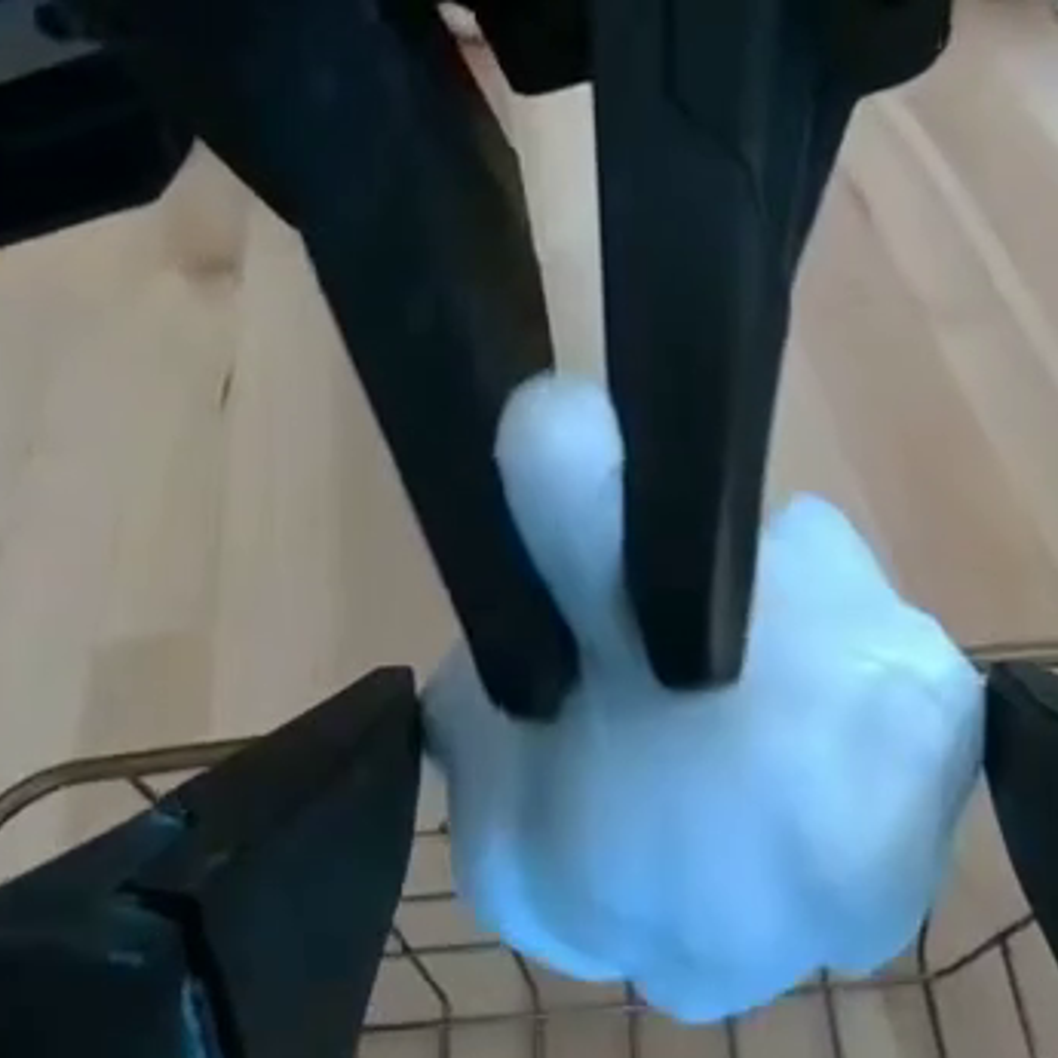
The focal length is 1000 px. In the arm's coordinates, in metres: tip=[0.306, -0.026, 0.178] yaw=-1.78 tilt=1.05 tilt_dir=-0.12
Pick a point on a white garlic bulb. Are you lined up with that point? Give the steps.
White garlic bulb: at (722, 771)
Spot straight below the gripper: (691, 716)
Error right in the image ≈ 0.003 m
Error up in the image ≈ -0.016 m
Image right, in the arm's axes = (cos(yaw), sin(yaw)) = (cos(-1.78), sin(-1.78)) = (-0.208, -0.978)
Image up, in the arm's axes = (-sin(yaw), cos(yaw)) = (0.978, -0.208)
Move = error right * image right + error up * image up = 0.003 * (-0.208, -0.978) + (-0.016) * (0.978, -0.208) = (-0.016, 0.000) m
New position = tip + move = (0.306, -0.026) + (-0.016, 0.000) = (0.290, -0.026) m
Distance to move = sqrt((-0.016)^2 + 0.000^2) = 0.016 m
Lined up (within 0.02 m)? 0.016 < 0.02, so yes
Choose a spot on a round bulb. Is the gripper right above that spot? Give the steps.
Round bulb: at (814, 706)
Spot straight below the gripper: (691, 716)
Error right in the image ≈ 0.012 m
Error up in the image ≈ -0.011 m
Image right, in the arm's axes = (cos(yaw), sin(yaw)) = (cos(-1.78), sin(-1.78)) = (-0.208, -0.978)
Image up, in the arm's axes = (-sin(yaw), cos(yaw)) = (0.978, -0.208)
Move = error right * image right + error up * image up = 0.012 * (-0.208, -0.978) + (-0.011) * (0.978, -0.208) = (-0.013, -0.009) m
New position = tip + move = (0.306, -0.026) + (-0.013, -0.009) = (0.293, -0.035) m
Distance to move = sqrt((-0.013)^2 + (-0.009)^2) = 0.016 m
Lined up (within 0.02 m)? 0.016 < 0.02, so yes
